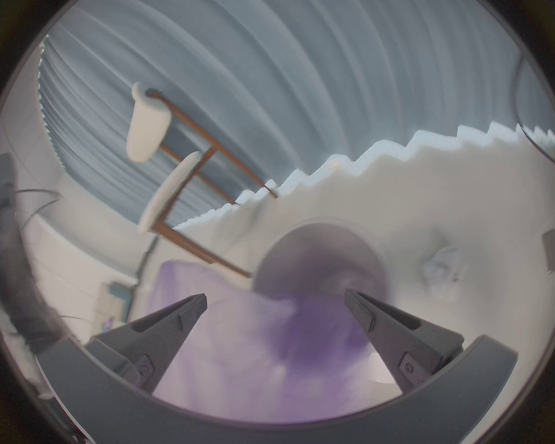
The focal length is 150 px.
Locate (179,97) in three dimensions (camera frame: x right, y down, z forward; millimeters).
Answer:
(-387, -492, 415)

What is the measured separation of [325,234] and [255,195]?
77.7 centimetres

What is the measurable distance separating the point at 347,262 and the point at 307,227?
0.419 feet

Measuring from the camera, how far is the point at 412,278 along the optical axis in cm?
27.1

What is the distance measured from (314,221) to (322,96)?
41.8 centimetres

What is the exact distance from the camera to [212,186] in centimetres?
88.2

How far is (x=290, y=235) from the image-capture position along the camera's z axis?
272 mm

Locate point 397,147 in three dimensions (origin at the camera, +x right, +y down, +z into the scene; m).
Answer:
(0.486, -0.306, 0.472)

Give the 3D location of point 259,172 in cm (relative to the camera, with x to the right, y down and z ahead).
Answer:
(-9.5, -26.0, 74.9)

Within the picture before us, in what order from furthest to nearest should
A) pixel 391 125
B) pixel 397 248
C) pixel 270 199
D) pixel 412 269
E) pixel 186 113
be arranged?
pixel 270 199, pixel 186 113, pixel 391 125, pixel 397 248, pixel 412 269

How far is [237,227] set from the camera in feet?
2.870

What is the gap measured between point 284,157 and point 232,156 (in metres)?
0.250

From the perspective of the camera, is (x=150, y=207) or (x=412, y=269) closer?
(x=412, y=269)

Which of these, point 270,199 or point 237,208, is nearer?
point 270,199

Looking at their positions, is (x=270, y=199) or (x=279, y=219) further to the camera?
(x=270, y=199)

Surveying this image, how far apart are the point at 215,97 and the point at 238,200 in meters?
0.658

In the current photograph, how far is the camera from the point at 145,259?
7.873 ft

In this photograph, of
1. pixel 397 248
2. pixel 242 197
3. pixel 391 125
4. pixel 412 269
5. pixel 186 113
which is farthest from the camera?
pixel 242 197

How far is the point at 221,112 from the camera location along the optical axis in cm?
48.8

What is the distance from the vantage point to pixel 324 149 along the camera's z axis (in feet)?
2.019

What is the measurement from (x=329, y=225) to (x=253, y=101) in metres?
0.479

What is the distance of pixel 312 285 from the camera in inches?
14.44

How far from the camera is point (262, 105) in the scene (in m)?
0.427
